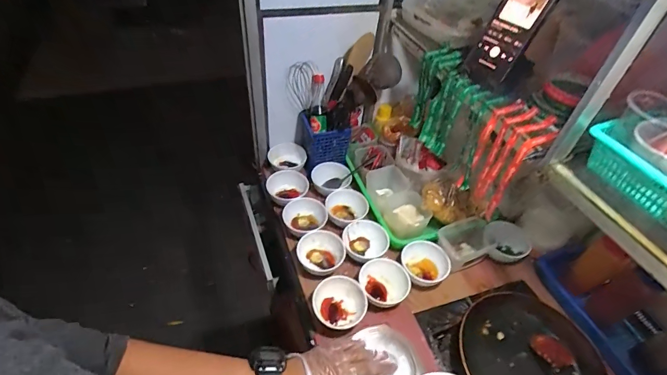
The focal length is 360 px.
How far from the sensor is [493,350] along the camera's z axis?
64.2 centimetres

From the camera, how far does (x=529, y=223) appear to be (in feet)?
2.650

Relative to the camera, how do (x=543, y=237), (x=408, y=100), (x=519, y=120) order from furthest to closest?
(x=408, y=100) > (x=543, y=237) > (x=519, y=120)

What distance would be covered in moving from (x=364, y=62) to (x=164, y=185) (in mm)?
658

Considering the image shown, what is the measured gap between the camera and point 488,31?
55.5 cm

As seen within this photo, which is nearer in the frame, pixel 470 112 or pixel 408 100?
pixel 470 112

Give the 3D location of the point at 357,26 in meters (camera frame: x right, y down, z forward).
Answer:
(0.056, -0.380, 0.854)

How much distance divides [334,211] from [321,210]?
36mm

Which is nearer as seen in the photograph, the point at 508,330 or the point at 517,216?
the point at 508,330

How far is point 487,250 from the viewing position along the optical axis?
2.347ft

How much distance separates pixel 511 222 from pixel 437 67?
1.306ft

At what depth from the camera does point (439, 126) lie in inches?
26.93

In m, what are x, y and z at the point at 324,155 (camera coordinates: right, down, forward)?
(-0.021, -0.078, 0.892)

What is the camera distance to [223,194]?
3.538 ft

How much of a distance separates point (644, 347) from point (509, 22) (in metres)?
0.598

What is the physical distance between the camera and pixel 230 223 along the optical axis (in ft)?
3.677

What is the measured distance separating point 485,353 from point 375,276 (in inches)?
9.17

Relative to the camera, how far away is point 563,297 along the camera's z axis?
718mm

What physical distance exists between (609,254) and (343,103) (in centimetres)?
59.8

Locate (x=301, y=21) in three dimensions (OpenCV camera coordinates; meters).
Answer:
(-0.067, -0.345, 0.751)

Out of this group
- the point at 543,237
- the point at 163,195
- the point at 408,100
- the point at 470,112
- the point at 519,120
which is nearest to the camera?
the point at 519,120

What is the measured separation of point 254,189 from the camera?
1003 mm

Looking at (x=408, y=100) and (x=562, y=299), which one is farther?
(x=408, y=100)
